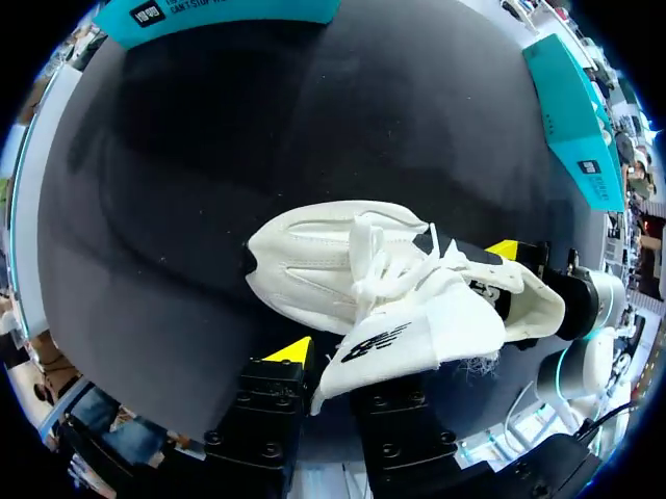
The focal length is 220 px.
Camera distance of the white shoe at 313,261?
I'd estimate 133 mm.
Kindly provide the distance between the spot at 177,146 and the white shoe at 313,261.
I get 190 mm.
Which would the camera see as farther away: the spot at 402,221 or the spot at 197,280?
The spot at 197,280 is further.
